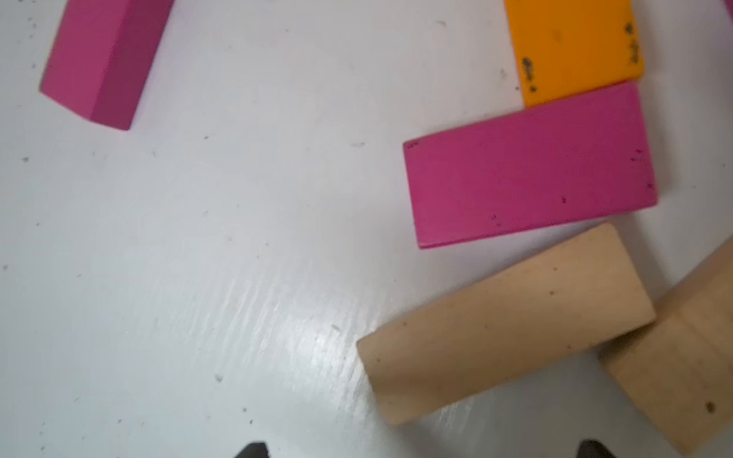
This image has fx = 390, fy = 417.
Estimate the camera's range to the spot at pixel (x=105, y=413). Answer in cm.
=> About 16.2 centimeters
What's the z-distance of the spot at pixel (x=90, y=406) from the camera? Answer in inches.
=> About 6.5 inches
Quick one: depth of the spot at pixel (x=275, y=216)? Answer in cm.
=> About 13.8 centimeters
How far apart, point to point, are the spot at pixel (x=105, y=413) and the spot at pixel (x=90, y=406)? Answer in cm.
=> About 0.8 centimeters
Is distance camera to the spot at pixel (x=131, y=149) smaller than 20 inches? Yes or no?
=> Yes
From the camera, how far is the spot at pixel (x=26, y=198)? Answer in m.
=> About 0.181 meters
